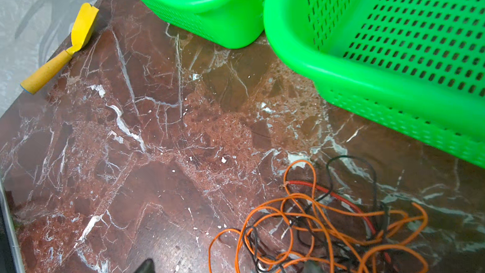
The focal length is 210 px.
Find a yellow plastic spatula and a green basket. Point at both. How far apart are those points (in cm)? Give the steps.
Yellow plastic spatula: at (83, 27), depth ~ 40.8 cm
Green basket: at (408, 37), depth ~ 19.6 cm
Difference across the image ~ 46.5 cm
Depth difference = 40.8 - 19.6 = 21.2 cm
Total distance = sqrt(difference across the image**2 + depth difference**2) = sqrt(46.5**2 + 21.2**2) = 51.1 cm
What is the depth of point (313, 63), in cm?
12.4
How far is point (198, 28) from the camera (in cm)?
26.4
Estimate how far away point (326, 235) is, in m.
0.174
